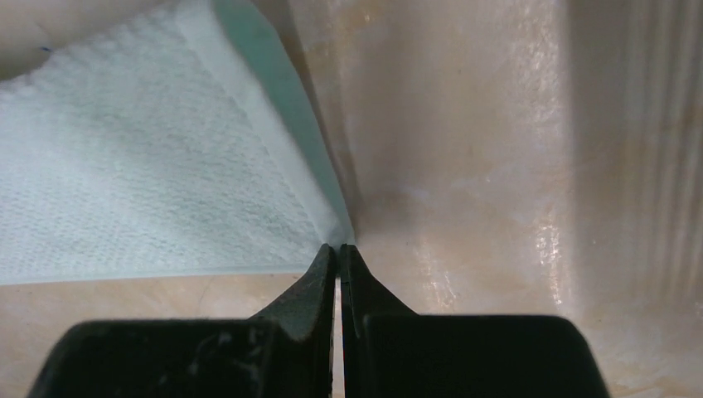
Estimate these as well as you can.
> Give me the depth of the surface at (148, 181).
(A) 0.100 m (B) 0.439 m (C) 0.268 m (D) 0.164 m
(D)
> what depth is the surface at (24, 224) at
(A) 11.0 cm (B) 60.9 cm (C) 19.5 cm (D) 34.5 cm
(C)
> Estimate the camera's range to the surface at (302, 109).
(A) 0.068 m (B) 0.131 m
(B)
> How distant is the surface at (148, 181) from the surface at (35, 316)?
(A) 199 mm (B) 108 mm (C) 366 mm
(A)
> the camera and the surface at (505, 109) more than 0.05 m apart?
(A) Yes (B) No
(A)
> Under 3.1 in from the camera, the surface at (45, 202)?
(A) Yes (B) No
(B)
